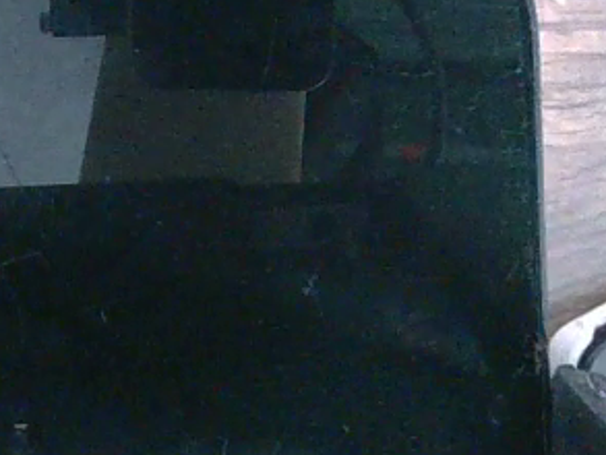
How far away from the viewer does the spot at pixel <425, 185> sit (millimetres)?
The estimated depth of the spot at pixel <425, 185> from the camera is 94 millimetres.
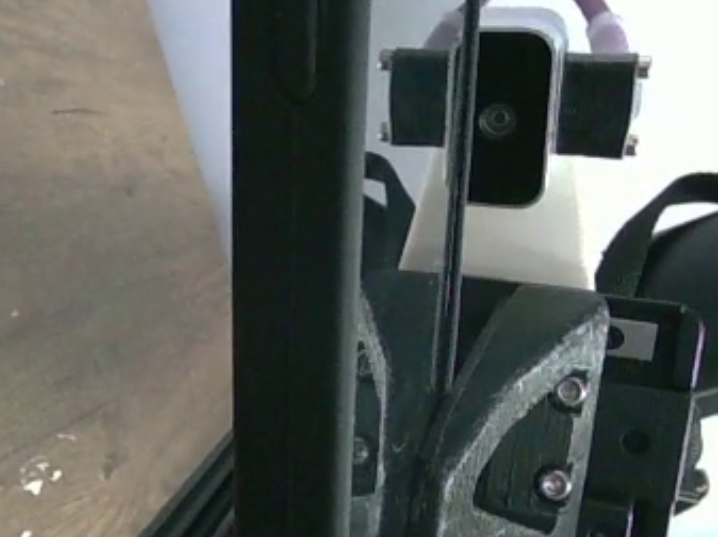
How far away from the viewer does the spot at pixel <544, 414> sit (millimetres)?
The estimated depth of the spot at pixel <544, 414> from the camera is 182 millimetres.
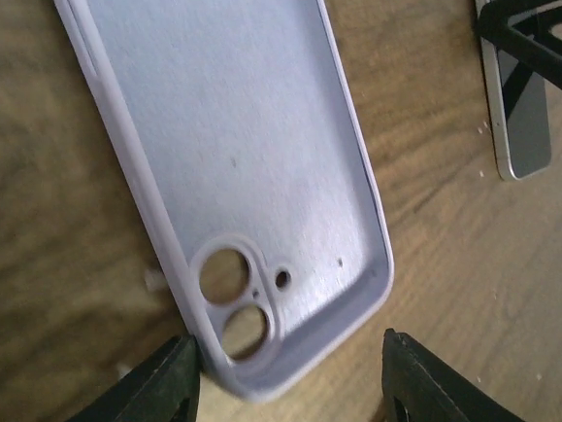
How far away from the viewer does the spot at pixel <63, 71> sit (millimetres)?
The estimated depth of the spot at pixel <63, 71> from the camera is 85 millimetres.
